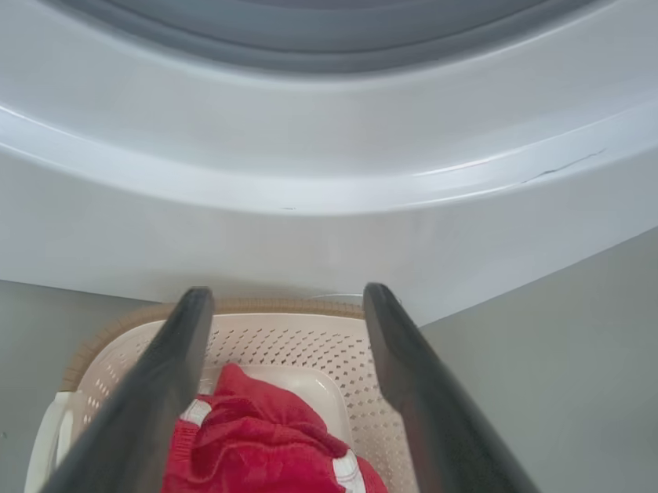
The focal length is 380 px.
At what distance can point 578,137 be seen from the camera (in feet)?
0.661

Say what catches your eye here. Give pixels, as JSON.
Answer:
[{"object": "basket", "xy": [288, 343]}]

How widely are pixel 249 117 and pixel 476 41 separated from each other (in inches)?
4.24

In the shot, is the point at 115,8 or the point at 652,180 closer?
the point at 115,8

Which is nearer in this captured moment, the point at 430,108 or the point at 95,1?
the point at 95,1

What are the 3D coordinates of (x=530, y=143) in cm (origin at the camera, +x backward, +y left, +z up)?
(-20.9, -10.3, 5.2)

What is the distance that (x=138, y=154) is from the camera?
208mm

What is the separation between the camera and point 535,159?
211 millimetres

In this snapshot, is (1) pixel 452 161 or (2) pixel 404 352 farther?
(1) pixel 452 161

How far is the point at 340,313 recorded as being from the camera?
1.111ft

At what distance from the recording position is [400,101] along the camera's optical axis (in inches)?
7.64

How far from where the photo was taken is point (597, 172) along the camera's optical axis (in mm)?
216

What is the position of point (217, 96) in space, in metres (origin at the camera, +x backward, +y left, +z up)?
(-0.185, 0.054, 0.073)

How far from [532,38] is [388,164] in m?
0.086

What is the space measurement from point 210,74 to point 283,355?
28.4 cm

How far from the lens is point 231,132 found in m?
0.203

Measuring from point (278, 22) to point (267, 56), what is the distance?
0.052 ft

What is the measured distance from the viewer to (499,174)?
0.218 metres
